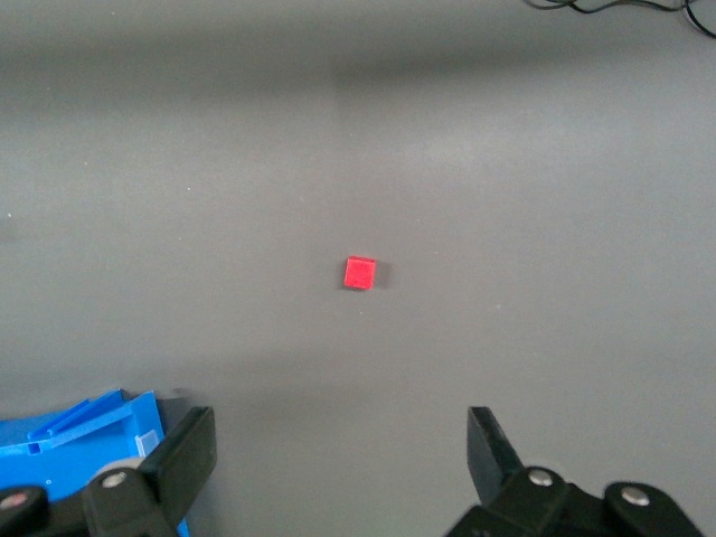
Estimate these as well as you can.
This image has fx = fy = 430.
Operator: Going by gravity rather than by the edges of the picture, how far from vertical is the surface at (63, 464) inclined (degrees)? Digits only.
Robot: 90
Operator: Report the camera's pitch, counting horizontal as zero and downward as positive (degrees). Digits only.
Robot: 83
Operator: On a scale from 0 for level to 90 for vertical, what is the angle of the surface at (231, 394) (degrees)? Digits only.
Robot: 0
